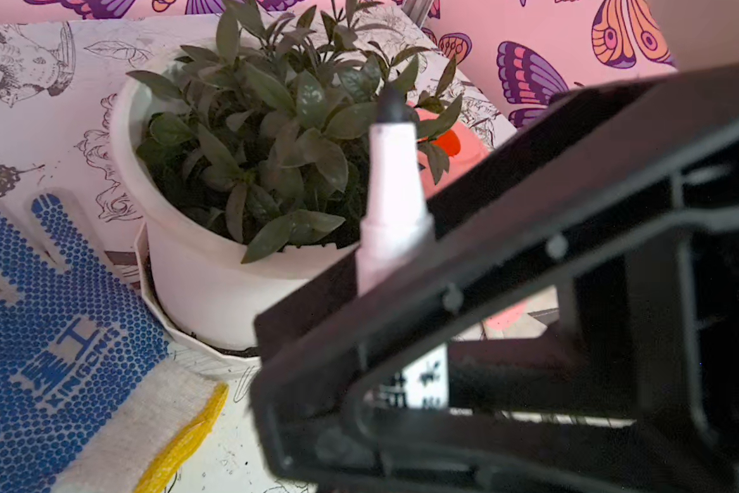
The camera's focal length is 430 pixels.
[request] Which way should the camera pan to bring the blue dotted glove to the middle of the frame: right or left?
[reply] Left.
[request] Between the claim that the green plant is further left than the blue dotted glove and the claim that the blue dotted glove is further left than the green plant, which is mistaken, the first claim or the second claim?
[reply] The first claim.
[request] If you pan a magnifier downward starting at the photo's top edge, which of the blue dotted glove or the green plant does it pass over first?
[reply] The green plant.
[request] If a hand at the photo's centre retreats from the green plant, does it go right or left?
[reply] Right.
